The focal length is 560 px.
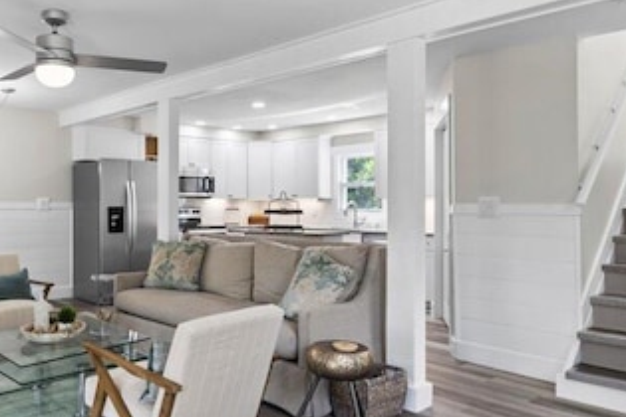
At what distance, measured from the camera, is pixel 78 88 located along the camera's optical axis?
5.52 meters

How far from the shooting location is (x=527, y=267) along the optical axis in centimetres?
473

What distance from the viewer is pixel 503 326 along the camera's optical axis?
15.8 feet

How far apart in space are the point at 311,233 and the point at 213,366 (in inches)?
214

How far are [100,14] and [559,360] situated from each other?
13.3 ft

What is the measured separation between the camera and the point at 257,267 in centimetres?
449

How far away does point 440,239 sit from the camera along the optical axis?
636 centimetres

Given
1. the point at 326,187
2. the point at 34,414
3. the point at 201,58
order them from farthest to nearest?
the point at 326,187, the point at 201,58, the point at 34,414

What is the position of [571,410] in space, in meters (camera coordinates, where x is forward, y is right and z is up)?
(3.98, 1.56, -1.27)

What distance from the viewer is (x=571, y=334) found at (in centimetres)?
452

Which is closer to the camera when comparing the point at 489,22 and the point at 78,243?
the point at 489,22

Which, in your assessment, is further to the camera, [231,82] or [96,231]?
[96,231]

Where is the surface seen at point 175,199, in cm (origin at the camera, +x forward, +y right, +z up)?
(539, -138, 9)

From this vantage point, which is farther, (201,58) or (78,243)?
(78,243)

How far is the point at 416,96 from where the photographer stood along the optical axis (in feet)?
12.3

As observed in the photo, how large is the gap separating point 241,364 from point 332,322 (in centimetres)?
119

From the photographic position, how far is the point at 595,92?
4779 mm

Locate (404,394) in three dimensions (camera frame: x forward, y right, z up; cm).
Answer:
(369, 52, -116)

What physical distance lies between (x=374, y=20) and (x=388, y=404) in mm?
2475

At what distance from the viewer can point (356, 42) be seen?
4036 mm

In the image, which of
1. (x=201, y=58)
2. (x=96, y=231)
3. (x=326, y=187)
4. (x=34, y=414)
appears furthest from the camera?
(x=326, y=187)

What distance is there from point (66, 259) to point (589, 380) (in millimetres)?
5900

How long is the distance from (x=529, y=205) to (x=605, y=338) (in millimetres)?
1051
